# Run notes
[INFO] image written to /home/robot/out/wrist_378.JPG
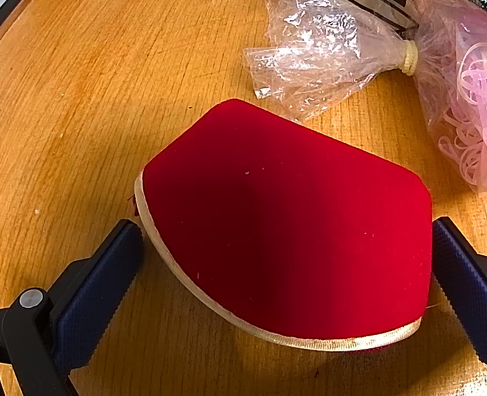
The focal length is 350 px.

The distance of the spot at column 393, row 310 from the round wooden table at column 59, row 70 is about 18.5 cm.
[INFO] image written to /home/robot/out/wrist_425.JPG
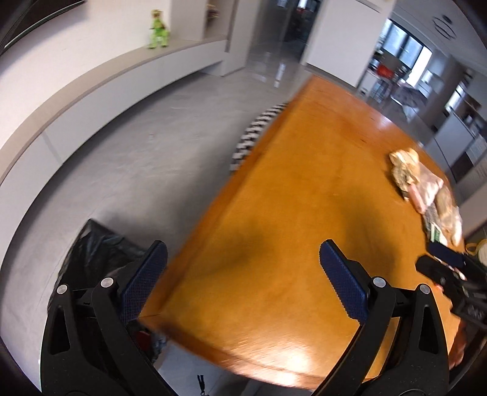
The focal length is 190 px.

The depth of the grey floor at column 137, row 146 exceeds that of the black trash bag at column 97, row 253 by 40.1 cm.
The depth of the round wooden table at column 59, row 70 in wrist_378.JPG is 16.0 cm.
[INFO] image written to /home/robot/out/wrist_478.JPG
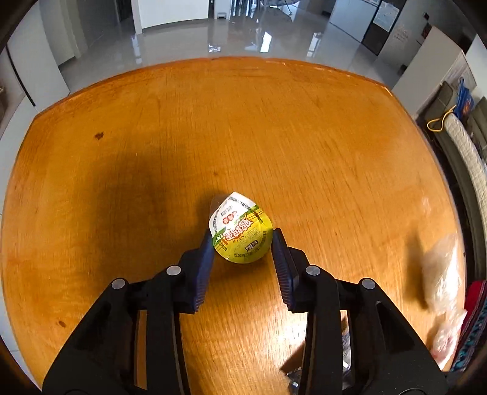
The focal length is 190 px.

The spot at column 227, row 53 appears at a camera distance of 22.0 cm.
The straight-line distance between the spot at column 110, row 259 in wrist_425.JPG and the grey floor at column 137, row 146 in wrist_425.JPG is 57.7 cm.
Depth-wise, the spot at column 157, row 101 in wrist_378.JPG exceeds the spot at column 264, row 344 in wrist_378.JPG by 4.4 cm.
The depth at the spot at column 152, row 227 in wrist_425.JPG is 60.9 cm.
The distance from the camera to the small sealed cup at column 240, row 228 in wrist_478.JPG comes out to 10.9 cm.
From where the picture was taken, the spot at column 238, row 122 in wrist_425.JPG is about 98.7 cm away.
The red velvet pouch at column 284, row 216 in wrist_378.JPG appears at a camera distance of 8.5 cm.
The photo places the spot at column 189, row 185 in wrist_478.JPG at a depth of 13.4 cm.
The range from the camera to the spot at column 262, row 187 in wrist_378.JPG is 8.9 cm.
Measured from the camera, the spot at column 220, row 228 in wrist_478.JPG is 10.7 cm away.
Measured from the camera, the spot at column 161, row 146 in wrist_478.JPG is 14.5 cm away.
